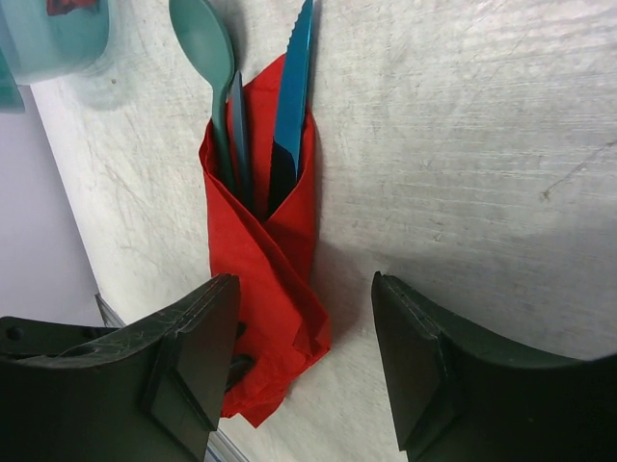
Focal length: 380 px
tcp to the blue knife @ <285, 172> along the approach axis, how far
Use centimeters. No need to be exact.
Close to 5 centimeters.
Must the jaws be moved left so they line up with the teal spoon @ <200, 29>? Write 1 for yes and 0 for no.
1
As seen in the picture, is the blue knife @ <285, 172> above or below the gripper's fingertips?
In the picture, the blue knife @ <285, 172> is above the gripper's fingertips.
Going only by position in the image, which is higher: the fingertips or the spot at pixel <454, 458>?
In the image, the fingertips appear higher than the spot at pixel <454, 458>.
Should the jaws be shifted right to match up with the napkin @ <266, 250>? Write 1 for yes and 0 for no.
0
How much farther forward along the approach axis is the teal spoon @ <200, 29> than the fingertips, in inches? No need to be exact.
Something like 4 inches.
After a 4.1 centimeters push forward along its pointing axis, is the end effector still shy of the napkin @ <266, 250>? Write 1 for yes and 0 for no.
0
